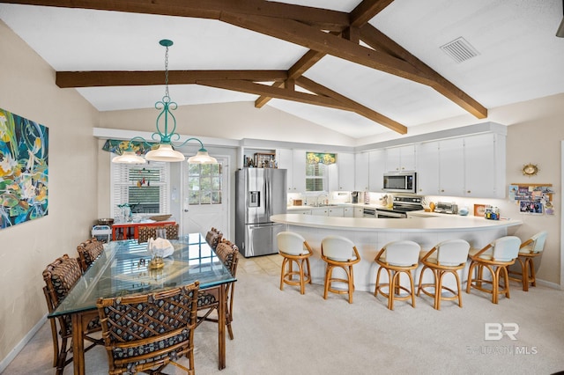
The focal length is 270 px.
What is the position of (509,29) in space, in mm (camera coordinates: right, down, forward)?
(2346, -1629, 2730)

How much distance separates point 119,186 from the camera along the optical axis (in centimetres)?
478

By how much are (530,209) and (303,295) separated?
11.8ft

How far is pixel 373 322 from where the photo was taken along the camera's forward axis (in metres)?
2.78

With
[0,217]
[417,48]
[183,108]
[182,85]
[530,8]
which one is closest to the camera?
[0,217]

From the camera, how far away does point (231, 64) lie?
3.55 m

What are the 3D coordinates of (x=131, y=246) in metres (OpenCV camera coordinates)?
(-1.72, 0.68, 3.03)

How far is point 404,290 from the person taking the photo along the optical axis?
344 cm

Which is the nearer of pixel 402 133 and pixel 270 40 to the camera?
pixel 270 40

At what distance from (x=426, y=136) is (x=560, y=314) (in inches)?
124

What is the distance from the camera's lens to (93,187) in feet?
14.3

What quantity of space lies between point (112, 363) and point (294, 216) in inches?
111

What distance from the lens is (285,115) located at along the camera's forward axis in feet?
20.8

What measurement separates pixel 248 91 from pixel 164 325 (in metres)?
3.32

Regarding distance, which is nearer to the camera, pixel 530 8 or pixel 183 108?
pixel 530 8

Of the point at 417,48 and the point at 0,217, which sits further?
the point at 417,48

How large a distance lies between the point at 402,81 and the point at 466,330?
11.3ft

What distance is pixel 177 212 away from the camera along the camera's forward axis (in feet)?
17.3

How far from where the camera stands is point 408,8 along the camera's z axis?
2660 mm

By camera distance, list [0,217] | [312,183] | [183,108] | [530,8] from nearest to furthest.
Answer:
[0,217]
[530,8]
[183,108]
[312,183]

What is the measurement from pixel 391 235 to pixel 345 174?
3.34 meters

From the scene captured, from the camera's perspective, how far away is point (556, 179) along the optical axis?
368 centimetres

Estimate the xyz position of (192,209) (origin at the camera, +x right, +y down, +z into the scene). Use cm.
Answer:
(-183, 44, 543)
